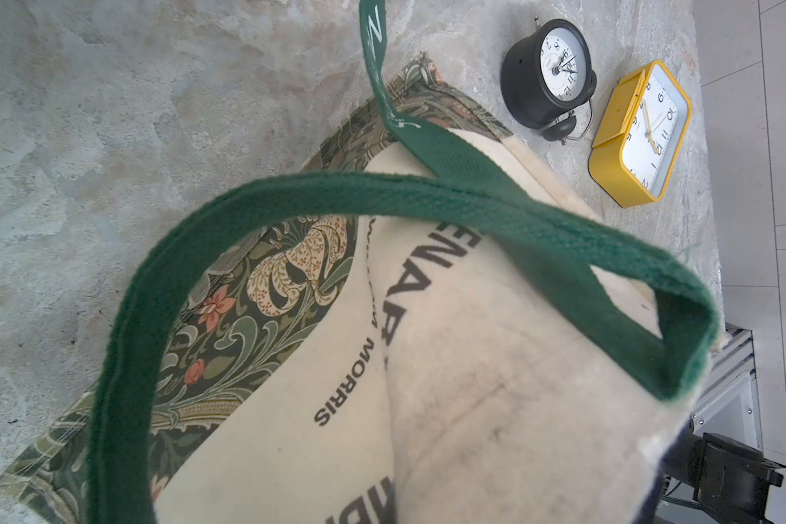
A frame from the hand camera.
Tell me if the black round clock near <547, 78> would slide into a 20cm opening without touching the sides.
yep

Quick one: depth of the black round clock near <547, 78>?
362mm

